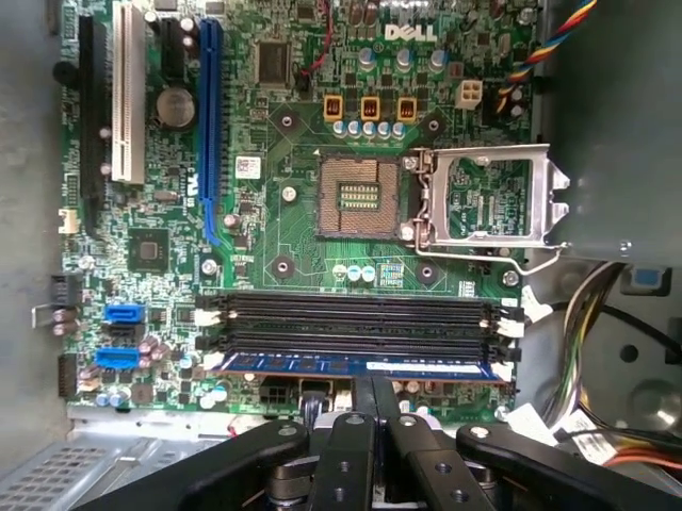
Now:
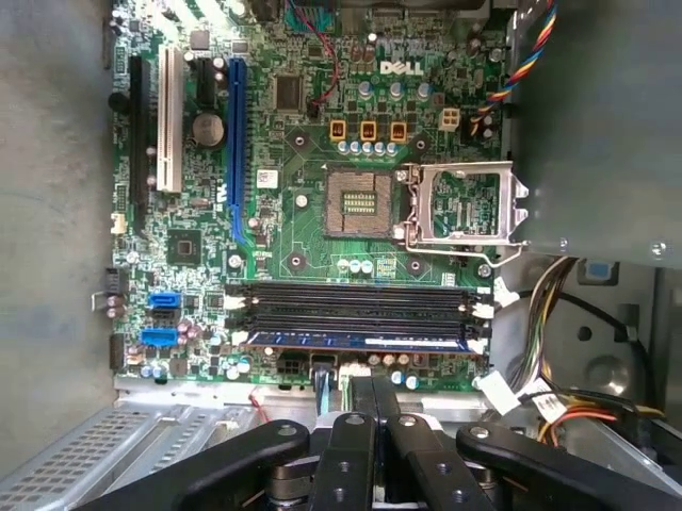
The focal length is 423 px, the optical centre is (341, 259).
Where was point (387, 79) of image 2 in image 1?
[393, 46]
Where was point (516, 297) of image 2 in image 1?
[548, 310]
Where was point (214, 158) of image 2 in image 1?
[184, 142]
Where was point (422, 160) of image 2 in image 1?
[435, 144]
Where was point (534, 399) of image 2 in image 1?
[575, 438]
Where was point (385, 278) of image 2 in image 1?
[390, 287]
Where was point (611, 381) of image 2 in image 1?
[659, 410]
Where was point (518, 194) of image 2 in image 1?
[556, 184]
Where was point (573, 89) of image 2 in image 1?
[642, 44]
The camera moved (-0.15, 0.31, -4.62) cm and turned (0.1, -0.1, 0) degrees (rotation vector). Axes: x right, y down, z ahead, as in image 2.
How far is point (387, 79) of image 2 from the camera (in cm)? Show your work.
Same point in image 1: (393, 46)
Lens distortion: small
Corrected for the turn = (393, 46) rotated by (-0.1, 0.1, 0) degrees = (394, 47)
Disparity in y = 47 - 79 = -32 px
Pixels from centre = 47 - 259 = -212 px
Depth = (focal length × move down - pixels from centre × move ahead) / disparity = (423 × 0.31 - (-212) × (-4.62)) / (-32) = (131.13 - 979.44) / (-32) = -848.31 / (-32) = 26.5 cm
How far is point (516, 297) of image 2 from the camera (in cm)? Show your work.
Same point in image 1: (548, 310)
Lens distortion: small
Corrected for the turn = (548, 310) rotated by (-0.1, 0.1, 0) degrees = (549, 311)
Disparity in x = 549 - 516 = 33 px
Pixels from centre = 549 - 341 = 208 px
Depth = (focal length × move right - pixels from centre × move ahead) / disparity = (423 × (-0.15) - 208 × (-4.62)) / 33 = (-63.45 - (-960.96)) / 33 = 897.51 / 33 = 27.2 cm
